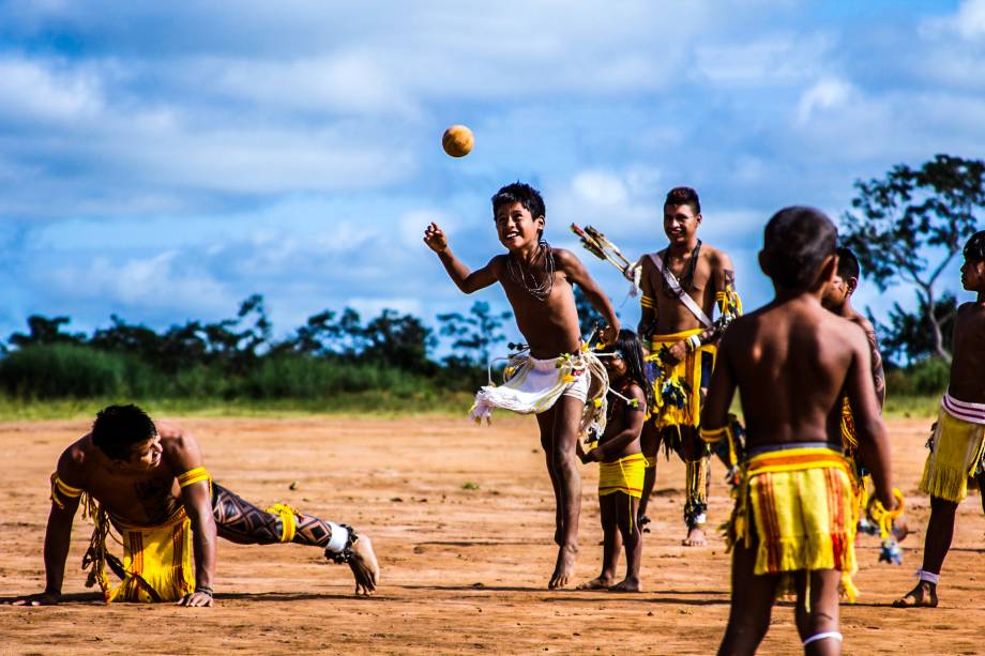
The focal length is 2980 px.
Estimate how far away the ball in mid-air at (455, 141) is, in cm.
1828.2
